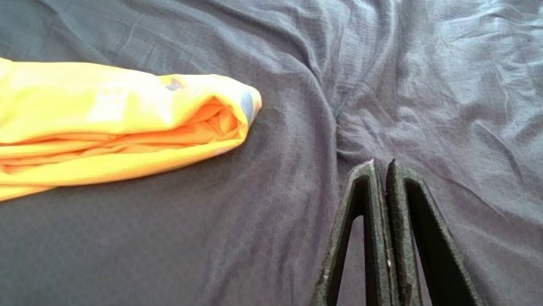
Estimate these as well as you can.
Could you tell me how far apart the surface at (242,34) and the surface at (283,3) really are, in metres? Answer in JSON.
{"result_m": 0.086}

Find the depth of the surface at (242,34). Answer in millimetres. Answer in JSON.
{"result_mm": 533}

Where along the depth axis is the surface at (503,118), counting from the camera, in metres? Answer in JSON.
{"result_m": 0.420}

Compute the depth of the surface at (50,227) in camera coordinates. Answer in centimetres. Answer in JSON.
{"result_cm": 34.2}

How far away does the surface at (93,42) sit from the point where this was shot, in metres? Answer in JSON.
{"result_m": 0.520}

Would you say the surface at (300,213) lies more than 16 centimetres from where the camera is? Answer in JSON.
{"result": true}

